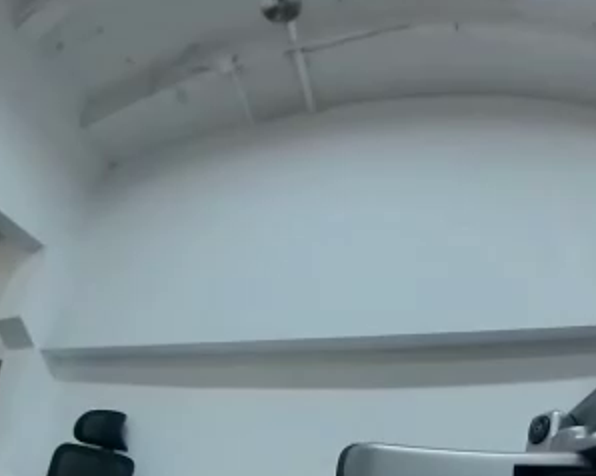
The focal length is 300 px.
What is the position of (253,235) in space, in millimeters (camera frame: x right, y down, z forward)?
(-217, -18, 1487)

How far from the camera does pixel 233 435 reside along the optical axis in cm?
100.7

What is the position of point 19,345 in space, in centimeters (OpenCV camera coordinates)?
(-187.6, 57.4, 148.4)

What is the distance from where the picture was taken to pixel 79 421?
1118 mm

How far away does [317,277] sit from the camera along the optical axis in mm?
1221

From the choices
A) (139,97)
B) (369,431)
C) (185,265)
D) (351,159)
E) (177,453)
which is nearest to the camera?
(369,431)

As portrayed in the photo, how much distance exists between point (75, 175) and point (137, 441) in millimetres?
2098

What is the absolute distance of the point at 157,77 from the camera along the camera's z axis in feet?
7.305

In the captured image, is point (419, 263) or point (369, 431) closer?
point (369, 431)

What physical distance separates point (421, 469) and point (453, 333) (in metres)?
1.013

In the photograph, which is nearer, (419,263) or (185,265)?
(419,263)

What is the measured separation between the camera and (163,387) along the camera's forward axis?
1.227 m

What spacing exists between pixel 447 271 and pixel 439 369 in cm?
37.4

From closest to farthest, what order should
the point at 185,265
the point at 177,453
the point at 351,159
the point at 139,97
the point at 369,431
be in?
1. the point at 369,431
2. the point at 177,453
3. the point at 185,265
4. the point at 351,159
5. the point at 139,97

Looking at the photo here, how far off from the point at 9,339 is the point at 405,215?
99.80 inches

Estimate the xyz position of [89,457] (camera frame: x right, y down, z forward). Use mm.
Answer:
(-1026, 977, 995)

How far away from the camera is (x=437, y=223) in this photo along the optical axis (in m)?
1.275

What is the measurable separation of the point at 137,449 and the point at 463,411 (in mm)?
1423

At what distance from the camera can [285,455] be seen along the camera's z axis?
91.2cm

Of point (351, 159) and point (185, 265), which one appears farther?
point (351, 159)

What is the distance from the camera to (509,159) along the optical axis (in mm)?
1475

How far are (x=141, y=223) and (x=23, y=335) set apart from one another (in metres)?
1.066

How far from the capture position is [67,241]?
1.950m
